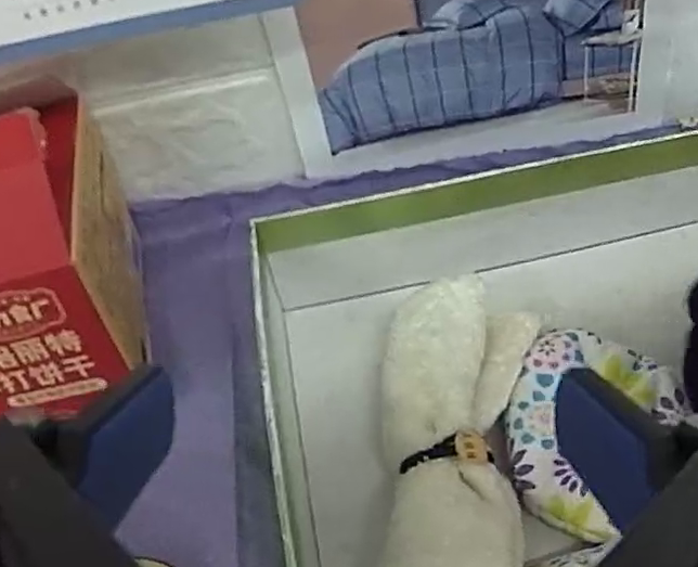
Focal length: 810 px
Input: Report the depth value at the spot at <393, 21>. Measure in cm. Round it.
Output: Approximately 38 centimeters.
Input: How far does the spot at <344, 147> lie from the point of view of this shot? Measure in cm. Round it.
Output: That's 44 centimeters.
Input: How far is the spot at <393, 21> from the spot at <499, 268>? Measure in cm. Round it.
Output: Roughly 14 centimeters in a straight line.
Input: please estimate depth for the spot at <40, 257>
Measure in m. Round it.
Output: Maybe 0.30 meters.
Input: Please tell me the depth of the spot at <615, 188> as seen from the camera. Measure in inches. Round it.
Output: Roughly 15 inches from the viewpoint.
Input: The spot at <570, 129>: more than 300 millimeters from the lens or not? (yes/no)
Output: yes
